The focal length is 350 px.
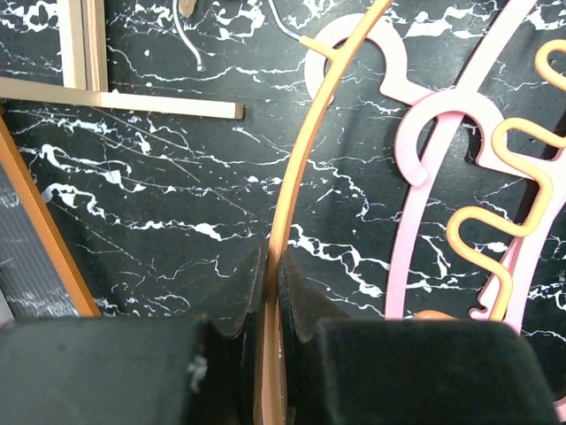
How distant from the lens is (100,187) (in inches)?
13.75

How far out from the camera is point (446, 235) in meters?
0.292

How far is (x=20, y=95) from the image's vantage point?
12.35 inches

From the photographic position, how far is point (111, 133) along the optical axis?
333 mm

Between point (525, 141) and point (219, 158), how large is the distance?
249mm

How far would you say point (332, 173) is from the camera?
0.982 ft

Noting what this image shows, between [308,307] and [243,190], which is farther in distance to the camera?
[243,190]

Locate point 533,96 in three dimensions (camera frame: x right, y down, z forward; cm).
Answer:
(19.2, -8.8, 25.5)

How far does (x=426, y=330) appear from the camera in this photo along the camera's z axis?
1.31 inches

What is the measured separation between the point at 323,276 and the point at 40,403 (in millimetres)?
303

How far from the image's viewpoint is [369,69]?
274mm

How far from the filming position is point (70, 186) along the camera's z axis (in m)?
0.356

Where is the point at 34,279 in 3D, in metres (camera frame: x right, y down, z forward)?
(-0.275, 0.073, 0.390)

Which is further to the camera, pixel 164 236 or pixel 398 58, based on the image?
pixel 164 236

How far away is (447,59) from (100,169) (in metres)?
0.326

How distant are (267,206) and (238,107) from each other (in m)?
0.090

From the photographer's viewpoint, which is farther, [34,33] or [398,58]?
[34,33]

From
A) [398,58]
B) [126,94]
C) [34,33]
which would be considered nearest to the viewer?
[398,58]

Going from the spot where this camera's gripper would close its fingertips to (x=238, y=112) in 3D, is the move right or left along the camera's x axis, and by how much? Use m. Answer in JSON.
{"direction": "left", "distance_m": 0.030}

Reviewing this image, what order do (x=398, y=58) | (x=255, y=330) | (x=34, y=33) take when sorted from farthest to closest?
1. (x=34, y=33)
2. (x=398, y=58)
3. (x=255, y=330)

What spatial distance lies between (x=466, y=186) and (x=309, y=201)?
12.9cm

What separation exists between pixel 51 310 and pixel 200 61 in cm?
32.6

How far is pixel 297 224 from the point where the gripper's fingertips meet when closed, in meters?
0.169

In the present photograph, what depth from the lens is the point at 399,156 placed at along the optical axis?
0.870 ft

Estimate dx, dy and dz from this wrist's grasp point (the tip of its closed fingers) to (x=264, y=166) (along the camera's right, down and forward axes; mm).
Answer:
(-9, -61, 161)

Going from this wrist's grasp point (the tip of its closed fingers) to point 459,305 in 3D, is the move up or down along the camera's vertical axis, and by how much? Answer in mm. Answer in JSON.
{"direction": "down", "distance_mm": 61}

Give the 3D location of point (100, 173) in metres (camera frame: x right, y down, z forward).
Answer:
(-0.177, -0.042, 0.346)
